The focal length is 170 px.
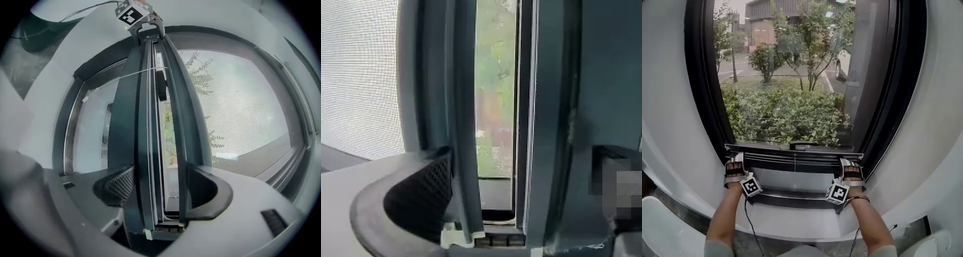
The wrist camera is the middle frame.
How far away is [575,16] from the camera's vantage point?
6.1 centimetres

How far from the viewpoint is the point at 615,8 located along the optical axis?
5.4 centimetres

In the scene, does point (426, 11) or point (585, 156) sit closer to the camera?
point (426, 11)

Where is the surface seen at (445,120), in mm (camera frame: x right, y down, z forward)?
(-18, -4, 88)

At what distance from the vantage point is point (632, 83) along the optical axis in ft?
0.231

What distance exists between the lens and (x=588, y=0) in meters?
0.055

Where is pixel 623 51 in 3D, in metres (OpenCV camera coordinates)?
(0.078, -0.038, 0.063)

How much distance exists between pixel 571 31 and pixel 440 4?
0.068m

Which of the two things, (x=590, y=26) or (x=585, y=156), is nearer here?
(x=590, y=26)

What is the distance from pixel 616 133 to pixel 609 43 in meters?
0.056

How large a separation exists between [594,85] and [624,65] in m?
0.024

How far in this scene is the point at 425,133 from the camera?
0.093 meters

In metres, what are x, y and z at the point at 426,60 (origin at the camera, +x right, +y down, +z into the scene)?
(-0.028, -0.031, 0.077)

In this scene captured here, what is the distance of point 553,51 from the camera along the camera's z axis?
0.224ft

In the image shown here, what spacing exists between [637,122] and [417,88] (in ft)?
0.428

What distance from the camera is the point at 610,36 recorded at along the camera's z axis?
6.1 cm

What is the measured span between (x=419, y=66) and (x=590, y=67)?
0.291 feet

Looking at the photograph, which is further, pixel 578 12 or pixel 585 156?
pixel 585 156

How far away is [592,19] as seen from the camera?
59 mm

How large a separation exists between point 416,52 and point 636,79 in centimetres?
12.3

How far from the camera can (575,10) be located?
60 millimetres
